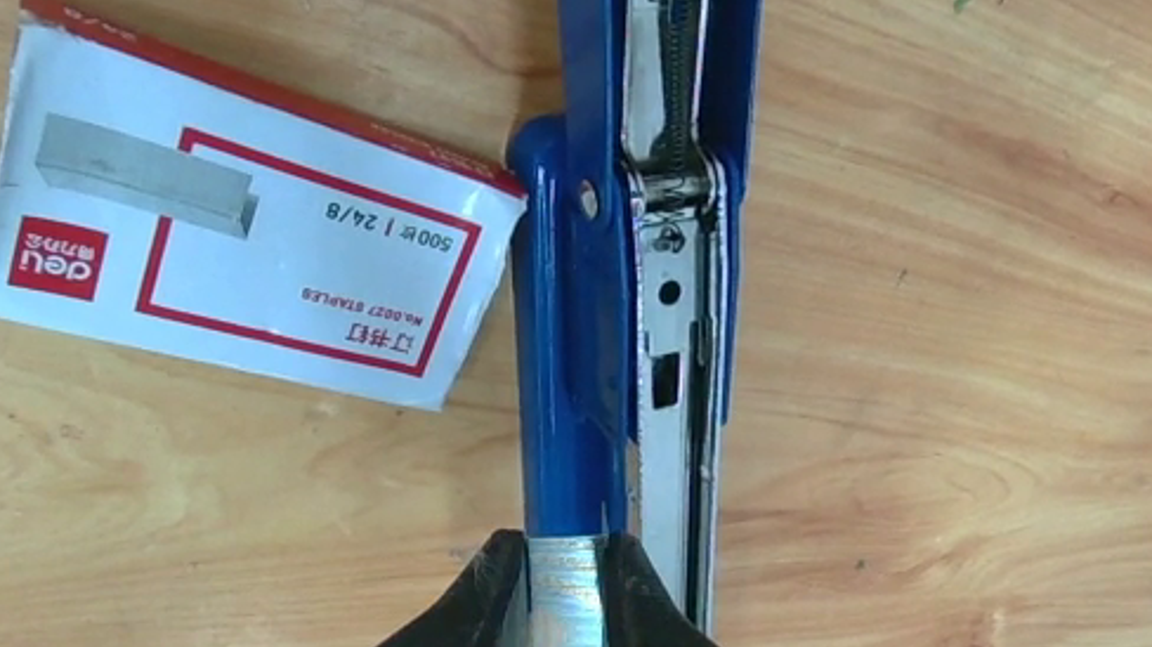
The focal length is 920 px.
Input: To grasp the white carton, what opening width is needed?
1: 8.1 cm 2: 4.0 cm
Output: 2
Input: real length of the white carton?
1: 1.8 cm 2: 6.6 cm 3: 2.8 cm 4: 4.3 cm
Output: 2
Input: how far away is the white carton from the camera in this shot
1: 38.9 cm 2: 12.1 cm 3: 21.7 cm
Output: 2
